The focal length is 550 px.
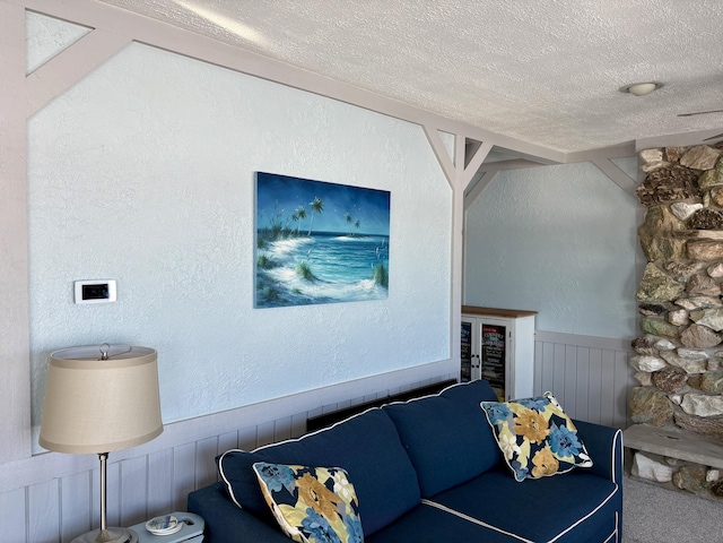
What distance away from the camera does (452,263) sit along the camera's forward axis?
3643 millimetres

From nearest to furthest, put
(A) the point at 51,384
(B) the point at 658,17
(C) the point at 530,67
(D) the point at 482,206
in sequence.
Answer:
(A) the point at 51,384 → (B) the point at 658,17 → (C) the point at 530,67 → (D) the point at 482,206

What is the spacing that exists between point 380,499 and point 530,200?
3.38 metres

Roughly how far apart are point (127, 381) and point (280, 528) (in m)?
0.67

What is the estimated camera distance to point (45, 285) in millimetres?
1902

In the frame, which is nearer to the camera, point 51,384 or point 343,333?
point 51,384

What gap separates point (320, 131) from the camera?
2771 millimetres

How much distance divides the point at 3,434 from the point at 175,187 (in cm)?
105

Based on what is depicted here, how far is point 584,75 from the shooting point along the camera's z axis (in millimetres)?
2672

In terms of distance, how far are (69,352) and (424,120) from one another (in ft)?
7.62

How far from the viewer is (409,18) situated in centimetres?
207

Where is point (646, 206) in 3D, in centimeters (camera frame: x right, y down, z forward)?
(215, -49, 417)

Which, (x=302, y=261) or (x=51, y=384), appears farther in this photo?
(x=302, y=261)

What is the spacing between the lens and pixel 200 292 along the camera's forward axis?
7.65 feet

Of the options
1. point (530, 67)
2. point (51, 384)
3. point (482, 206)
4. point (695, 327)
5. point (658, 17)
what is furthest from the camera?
point (482, 206)

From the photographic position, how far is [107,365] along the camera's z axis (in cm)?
164

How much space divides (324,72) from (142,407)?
1768 mm

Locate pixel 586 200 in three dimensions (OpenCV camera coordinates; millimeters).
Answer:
(1847, -579, 4539)

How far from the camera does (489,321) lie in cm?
457

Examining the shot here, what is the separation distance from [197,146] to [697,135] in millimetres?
3417

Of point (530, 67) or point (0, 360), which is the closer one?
point (0, 360)

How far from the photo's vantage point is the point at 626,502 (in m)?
3.44

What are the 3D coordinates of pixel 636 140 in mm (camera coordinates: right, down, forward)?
(2047, -971, 4121)
